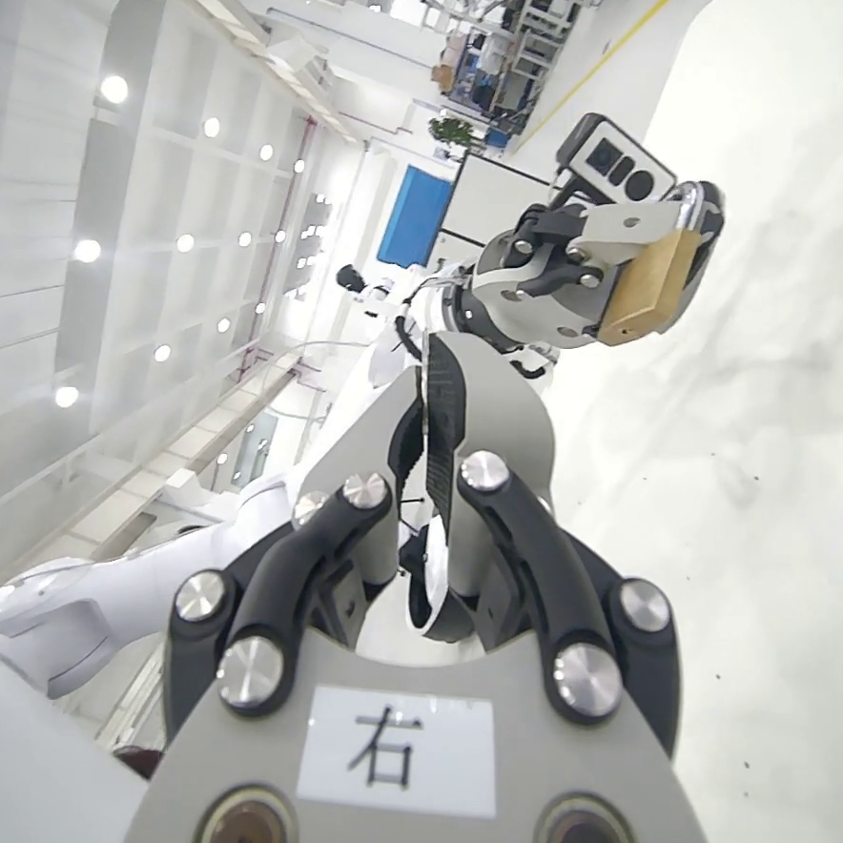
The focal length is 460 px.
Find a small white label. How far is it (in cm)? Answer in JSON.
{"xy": [377, 749], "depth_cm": 5.8}
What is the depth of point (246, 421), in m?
7.149
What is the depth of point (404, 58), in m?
5.990
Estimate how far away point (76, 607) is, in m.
0.490
